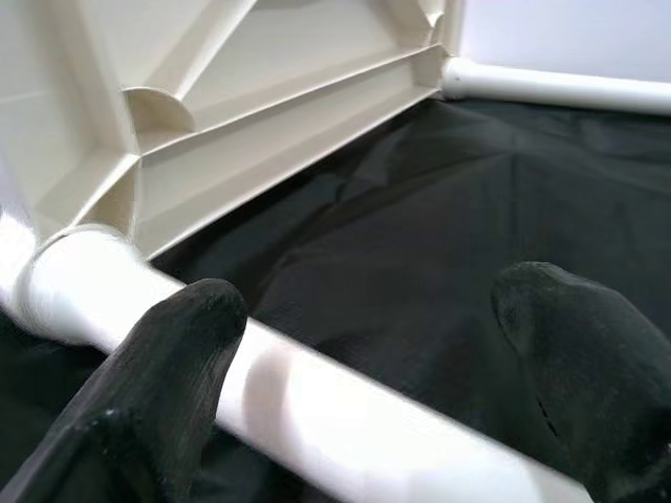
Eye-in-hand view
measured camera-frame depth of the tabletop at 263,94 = 0.282 metres
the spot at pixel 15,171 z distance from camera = 0.160 metres
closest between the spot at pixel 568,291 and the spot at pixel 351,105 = the spot at pixel 568,291
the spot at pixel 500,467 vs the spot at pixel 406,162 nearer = the spot at pixel 500,467
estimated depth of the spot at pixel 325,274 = 0.202 metres
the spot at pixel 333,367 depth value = 0.126 metres
